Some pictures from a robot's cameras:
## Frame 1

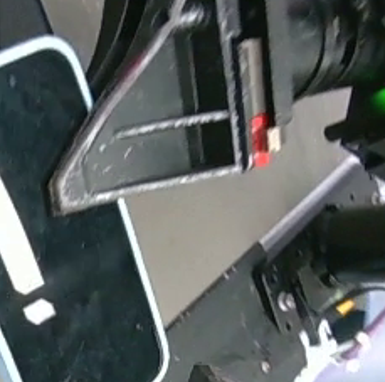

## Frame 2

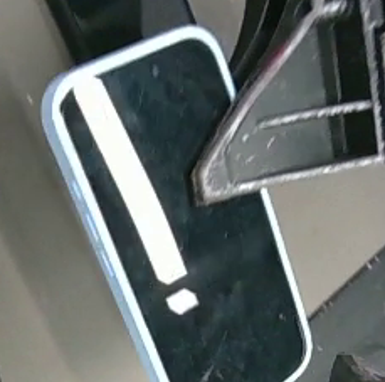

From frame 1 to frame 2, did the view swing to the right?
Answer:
no
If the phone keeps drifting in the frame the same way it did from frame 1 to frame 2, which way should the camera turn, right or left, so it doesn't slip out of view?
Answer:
right
